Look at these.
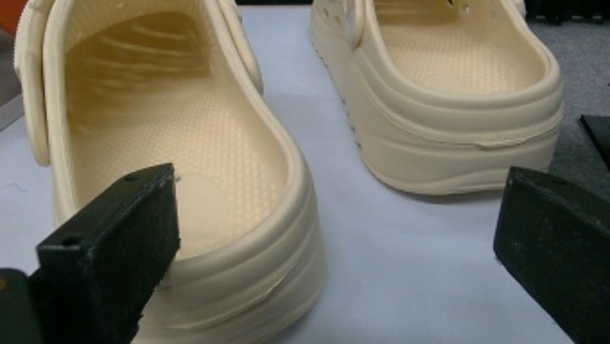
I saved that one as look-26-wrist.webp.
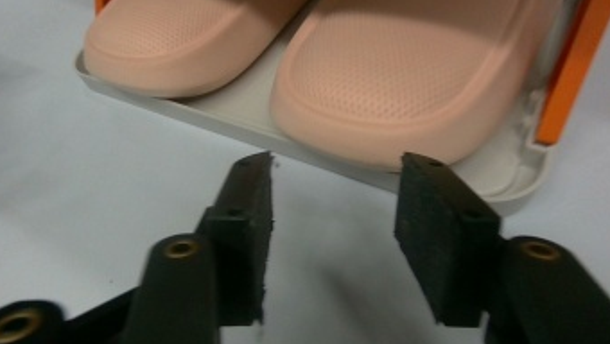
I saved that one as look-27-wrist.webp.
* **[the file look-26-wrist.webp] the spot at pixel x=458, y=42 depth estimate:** 0.24 m.
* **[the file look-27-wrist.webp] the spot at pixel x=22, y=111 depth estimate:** 0.21 m.
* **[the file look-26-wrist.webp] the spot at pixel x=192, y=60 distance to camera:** 0.25 m.
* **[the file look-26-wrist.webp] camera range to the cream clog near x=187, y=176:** 0.15 m.
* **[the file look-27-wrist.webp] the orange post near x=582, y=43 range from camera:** 0.12 m.
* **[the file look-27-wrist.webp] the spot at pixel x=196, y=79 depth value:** 0.18 m.
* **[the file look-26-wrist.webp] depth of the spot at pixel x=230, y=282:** 0.10 m.
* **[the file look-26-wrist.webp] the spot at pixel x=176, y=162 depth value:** 0.16 m.
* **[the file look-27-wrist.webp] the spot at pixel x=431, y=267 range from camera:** 0.08 m.
